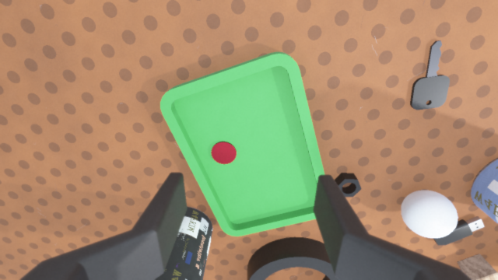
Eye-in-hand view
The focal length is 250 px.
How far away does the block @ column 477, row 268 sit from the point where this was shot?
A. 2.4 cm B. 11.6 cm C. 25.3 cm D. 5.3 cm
C
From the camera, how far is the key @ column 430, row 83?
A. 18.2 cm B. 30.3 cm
A
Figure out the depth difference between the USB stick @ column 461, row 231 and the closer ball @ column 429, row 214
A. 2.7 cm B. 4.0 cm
B
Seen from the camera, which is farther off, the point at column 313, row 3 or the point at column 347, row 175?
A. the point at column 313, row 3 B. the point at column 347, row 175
B
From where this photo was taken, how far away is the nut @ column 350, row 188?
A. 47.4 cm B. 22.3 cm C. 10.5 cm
B
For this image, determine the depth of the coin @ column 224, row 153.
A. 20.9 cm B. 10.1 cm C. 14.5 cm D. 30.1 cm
A
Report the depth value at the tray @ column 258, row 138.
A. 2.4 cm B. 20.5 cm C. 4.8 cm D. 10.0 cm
B
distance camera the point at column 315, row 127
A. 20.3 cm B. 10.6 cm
A
